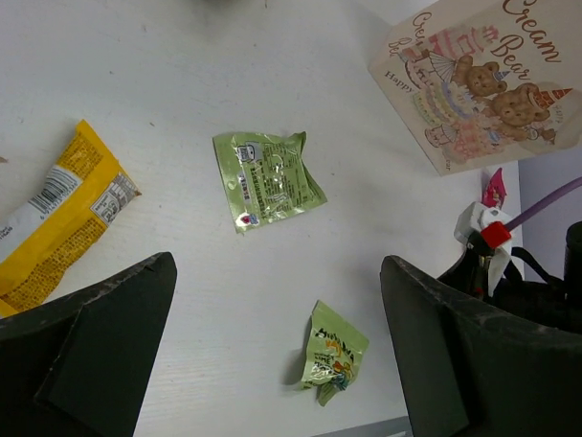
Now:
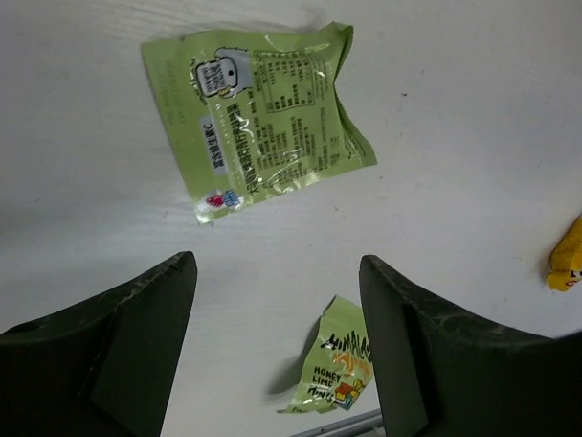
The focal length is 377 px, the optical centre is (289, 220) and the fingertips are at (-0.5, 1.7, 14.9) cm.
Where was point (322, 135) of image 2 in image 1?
[297, 184]
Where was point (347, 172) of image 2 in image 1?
[312, 208]
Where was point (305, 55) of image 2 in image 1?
[285, 145]
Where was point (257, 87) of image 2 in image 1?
[264, 159]
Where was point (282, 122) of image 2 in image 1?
[276, 177]
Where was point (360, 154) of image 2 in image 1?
[317, 198]
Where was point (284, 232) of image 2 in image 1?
[282, 246]
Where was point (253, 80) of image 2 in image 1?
[262, 156]
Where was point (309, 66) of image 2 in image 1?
[288, 149]
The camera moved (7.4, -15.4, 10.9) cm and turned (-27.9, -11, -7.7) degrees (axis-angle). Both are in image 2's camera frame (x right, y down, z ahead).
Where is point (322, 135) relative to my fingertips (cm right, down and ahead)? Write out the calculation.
Match in image 1: (297, 184)
Lens distortion: small
Without the rotation = (297, 184) rotated by (27.9, 11, 7.7) degrees = (401, -25)
Disparity in y = -25 - 135 = -160 px
Pixels from centre = -25 - 220 = -245 px
Depth = (focal length * move down - pixels from centre * move ahead) / disparity = (377 * (-15.4) - (-245) * 10.9) / (-160) = (-5805.8 - (-2670.5)) / (-160) = -3135.3 / (-160) = 19.6 cm
Right of the camera = (x - centre x) * depth / focal length = (322 - 289) * 19.6 / 377 = 1.7 cm
Down from the camera = (y - centre y) * depth / focal length = (135 - 220) * 19.6 / 377 = -4.4 cm
From the fingertips = (right, down, depth) - fingertips = (1.7, -4.4, 19.6) - (-0.5, 1.7, 14.9) = (2.2, -6.1, 4.7) cm
Would the fingertips close on that exact spot? no
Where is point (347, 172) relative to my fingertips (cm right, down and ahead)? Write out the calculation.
Match in image 1: (312, 208)
Lens distortion: small
Without the rotation = (312, 208) rotated by (27.9, 11, 7.7) degrees = (413, 10)
Disparity in y = 10 - 172 = -162 px
Pixels from centre = 10 - 220 = -210 px
Depth = (focal length * move down - pixels from centre * move ahead) / disparity = (377 * (-15.4) - (-210) * 10.9) / (-162) = (-5805.8 - (-2289)) / (-162) = -3516.8 / (-162) = 21.7 cm
Right of the camera = (x - centre x) * depth / focal length = (347 - 289) * 21.7 / 377 = 3.3 cm
Down from the camera = (y - centre y) * depth / focal length = (172 - 220) * 21.7 / 377 = -2.8 cm
From the fingertips = (right, down, depth) - fingertips = (3.3, -2.8, 21.7) - (-0.5, 1.7, 14.9) = (3.8, -4.5, 6.8) cm
Would the fingertips close on that exact spot? no
